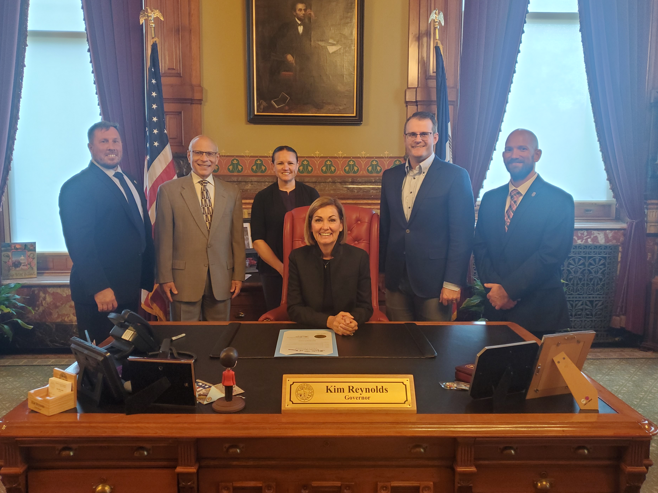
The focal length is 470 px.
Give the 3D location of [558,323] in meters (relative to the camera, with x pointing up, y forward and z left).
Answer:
(-0.43, 2.62, -1.27)

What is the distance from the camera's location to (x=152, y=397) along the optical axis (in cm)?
139

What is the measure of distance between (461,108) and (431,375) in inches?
138

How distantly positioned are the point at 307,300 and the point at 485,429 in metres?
1.28

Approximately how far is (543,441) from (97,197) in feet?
8.31

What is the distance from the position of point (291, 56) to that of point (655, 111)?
3470mm

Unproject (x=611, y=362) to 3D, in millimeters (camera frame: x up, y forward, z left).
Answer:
(-1021, 4137, -2484)

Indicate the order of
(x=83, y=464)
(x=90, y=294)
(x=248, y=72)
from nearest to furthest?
(x=83, y=464)
(x=90, y=294)
(x=248, y=72)

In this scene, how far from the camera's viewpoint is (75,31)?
14.9 feet

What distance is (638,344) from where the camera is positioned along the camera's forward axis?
4560 millimetres

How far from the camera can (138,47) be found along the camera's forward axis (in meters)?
4.32

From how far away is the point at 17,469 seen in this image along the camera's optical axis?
52.4 inches

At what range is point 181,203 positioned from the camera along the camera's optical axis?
296cm

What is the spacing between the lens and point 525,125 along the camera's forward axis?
15.9 feet

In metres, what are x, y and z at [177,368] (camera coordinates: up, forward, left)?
(-0.35, 1.38, 0.44)

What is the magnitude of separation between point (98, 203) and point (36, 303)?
221 cm

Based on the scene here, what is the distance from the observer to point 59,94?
461cm

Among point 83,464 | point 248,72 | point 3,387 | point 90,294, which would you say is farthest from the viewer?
point 248,72

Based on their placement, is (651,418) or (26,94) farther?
(26,94)

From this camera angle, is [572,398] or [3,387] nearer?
[572,398]

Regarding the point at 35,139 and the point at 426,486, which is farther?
the point at 35,139

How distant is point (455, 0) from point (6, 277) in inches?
193

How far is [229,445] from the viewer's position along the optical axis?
1.35 meters
